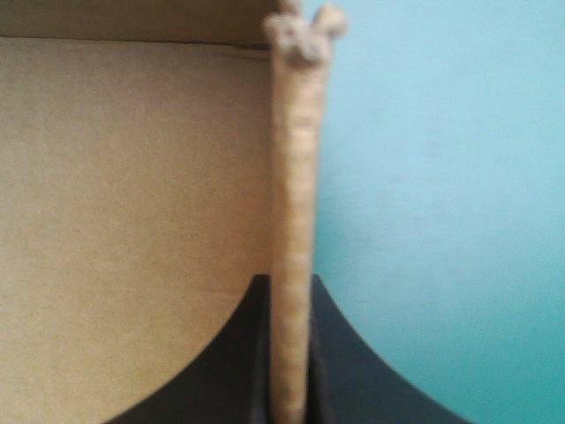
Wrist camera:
- What's the camera's distance to the surface at [346, 354]? In cm, please. Roughly is fine.
- 8cm
- In this picture, how far from the camera is the surface at [249, 317]? In cm, please. Roughly is fine.
- 9cm
- How far away does the surface at [386, 144] sit from the point where this was shot? In cm, please. Roughly is fine.
- 25cm
- Find the distance between the surface at [347, 409] and the camera. In cm, please. Roughly is fine.
- 6cm
